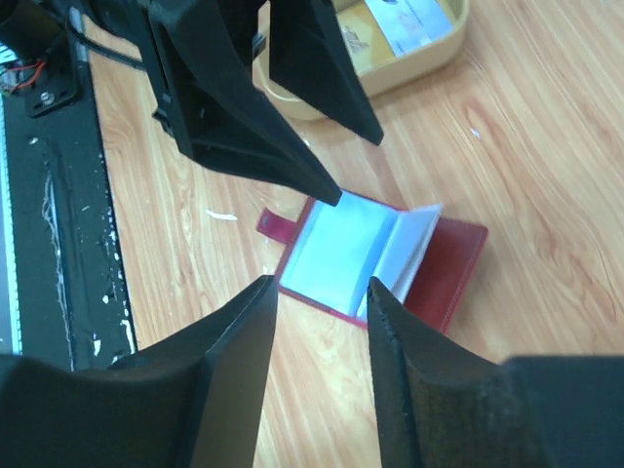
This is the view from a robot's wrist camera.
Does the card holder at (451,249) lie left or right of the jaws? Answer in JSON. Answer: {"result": "right"}
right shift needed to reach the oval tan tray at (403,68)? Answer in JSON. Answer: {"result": true}
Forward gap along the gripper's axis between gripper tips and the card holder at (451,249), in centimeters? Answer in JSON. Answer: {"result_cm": 11.2}
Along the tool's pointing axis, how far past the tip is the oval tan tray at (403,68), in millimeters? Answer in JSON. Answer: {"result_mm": 262}
